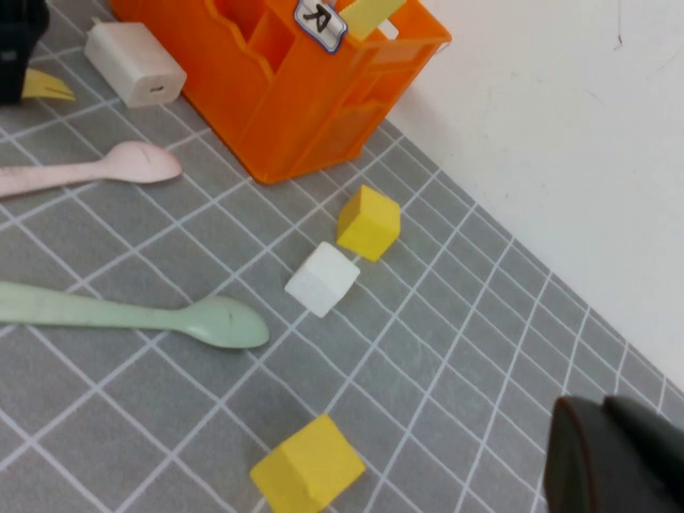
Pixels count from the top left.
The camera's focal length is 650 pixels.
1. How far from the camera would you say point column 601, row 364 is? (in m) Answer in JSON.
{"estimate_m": 0.583}
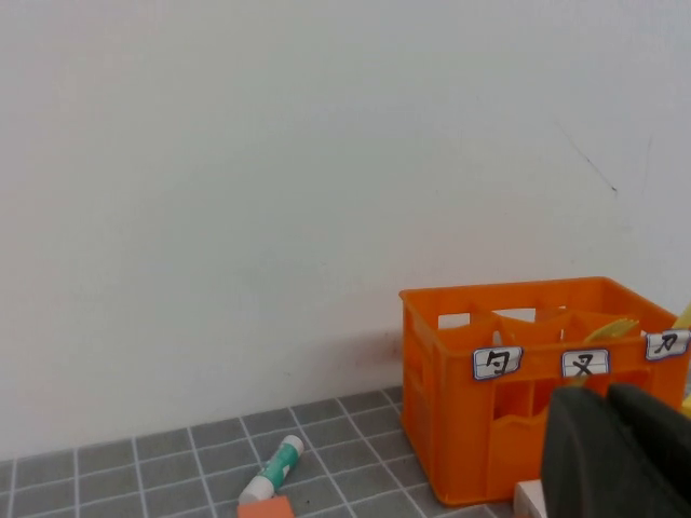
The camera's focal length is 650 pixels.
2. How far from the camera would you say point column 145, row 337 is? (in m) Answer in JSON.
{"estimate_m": 0.613}
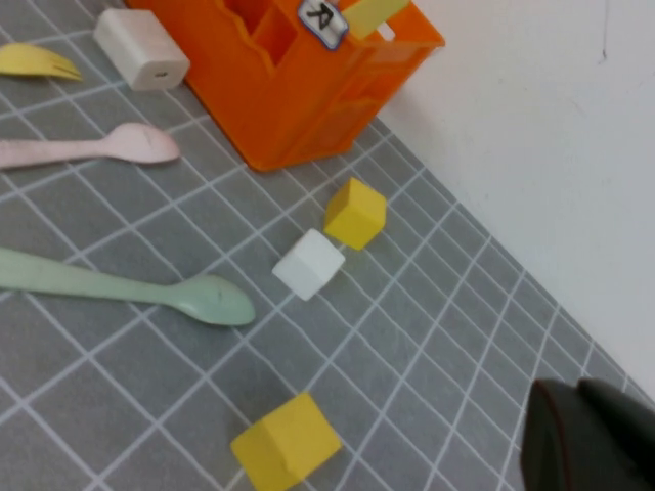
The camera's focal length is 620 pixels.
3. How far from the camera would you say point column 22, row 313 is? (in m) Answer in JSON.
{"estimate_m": 0.305}
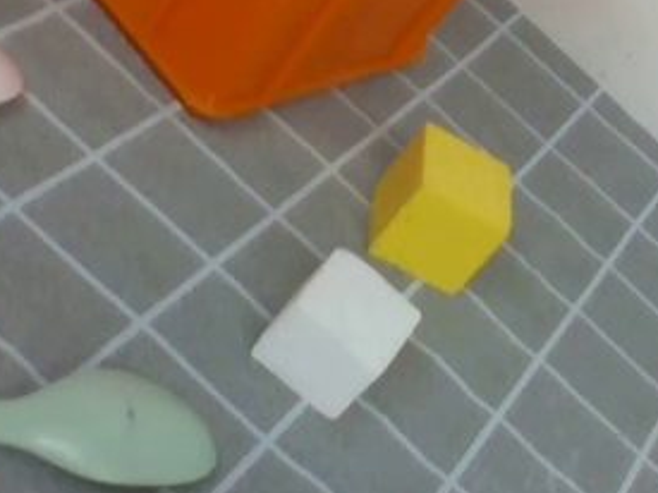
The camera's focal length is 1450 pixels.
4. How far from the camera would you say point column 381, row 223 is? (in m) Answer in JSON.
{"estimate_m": 0.480}
